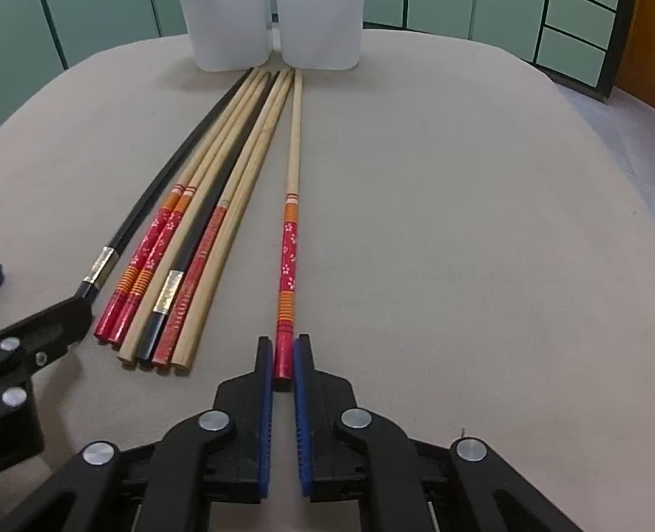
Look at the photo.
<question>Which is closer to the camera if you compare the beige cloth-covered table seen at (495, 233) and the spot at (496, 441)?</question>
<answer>The closer one is the spot at (496, 441).</answer>
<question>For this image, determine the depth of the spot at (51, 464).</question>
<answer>Somewhere near 9.1 cm.</answer>
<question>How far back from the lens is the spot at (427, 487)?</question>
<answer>Somewhere near 6.6 cm.</answer>
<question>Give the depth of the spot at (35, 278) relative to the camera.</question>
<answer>Approximately 14.1 cm.</answer>
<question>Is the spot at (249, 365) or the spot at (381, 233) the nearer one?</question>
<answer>That's the spot at (249, 365).</answer>
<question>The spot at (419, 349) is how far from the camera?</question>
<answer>12.7 cm.</answer>
